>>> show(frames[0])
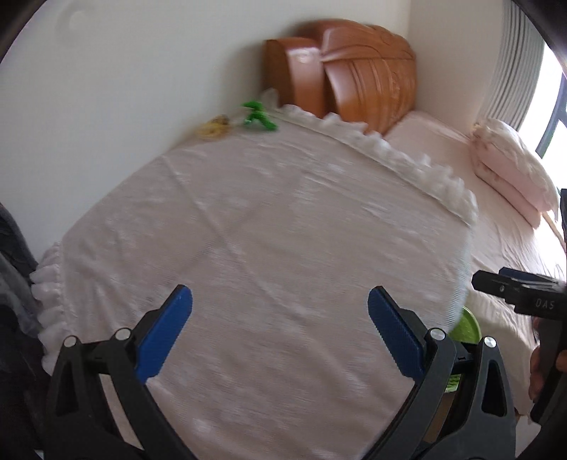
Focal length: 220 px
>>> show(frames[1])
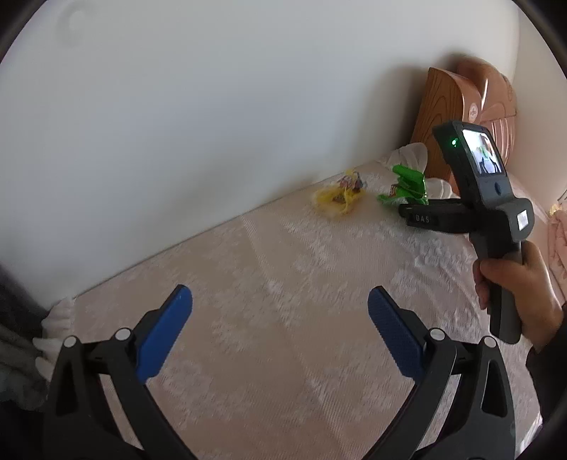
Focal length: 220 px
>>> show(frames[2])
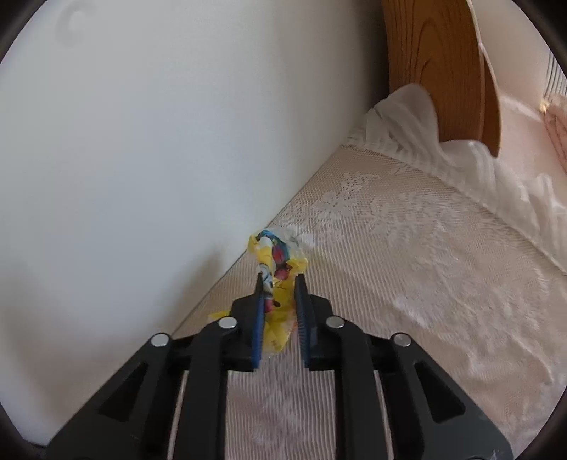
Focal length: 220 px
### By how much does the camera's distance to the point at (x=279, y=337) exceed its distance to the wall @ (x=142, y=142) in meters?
0.026 meters

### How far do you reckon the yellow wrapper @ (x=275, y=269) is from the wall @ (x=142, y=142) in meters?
0.096 meters

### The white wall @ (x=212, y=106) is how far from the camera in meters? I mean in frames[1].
0.181 meters

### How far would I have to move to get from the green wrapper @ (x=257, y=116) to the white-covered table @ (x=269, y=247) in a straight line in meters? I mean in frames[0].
0.303 meters

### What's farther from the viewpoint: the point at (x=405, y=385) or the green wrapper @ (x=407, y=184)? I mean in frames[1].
the green wrapper @ (x=407, y=184)

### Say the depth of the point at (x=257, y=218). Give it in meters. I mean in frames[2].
0.155 meters

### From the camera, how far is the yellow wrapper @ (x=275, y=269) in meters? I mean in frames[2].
0.121 meters

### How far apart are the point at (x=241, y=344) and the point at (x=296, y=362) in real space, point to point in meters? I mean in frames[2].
0.065 meters

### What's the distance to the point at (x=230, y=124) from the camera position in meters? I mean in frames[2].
0.106 meters

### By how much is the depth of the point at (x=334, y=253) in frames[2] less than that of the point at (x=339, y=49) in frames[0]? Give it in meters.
0.339 meters

